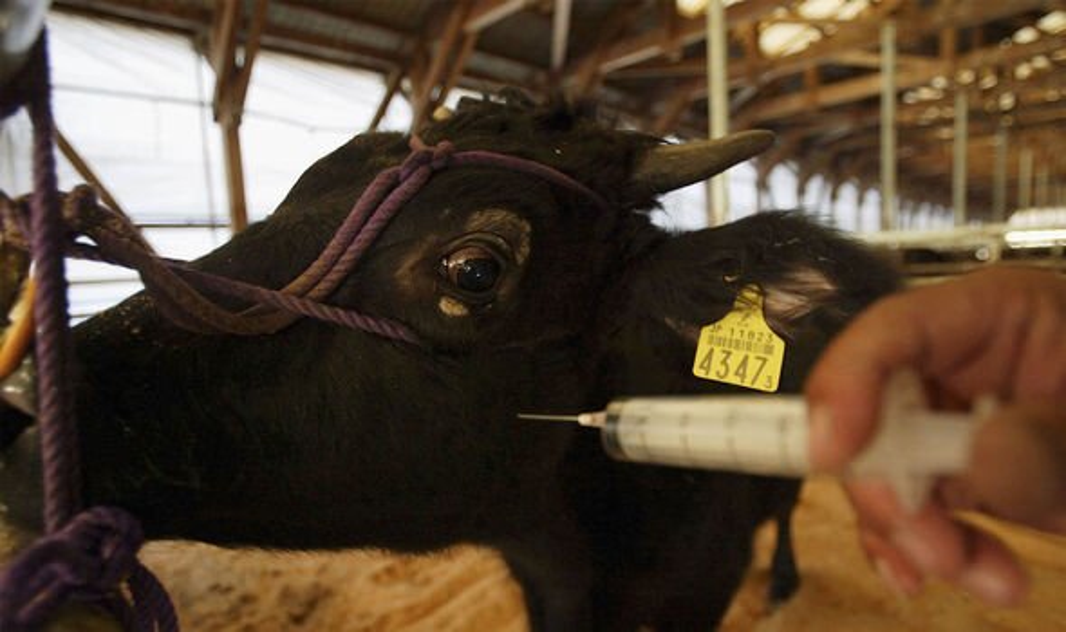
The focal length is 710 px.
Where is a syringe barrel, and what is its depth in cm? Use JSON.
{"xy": [712, 432], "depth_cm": 21.8}
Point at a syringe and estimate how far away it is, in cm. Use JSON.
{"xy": [783, 437], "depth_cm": 20.2}
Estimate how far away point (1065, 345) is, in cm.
18.8
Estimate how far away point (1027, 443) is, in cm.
16.1
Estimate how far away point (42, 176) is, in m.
0.222
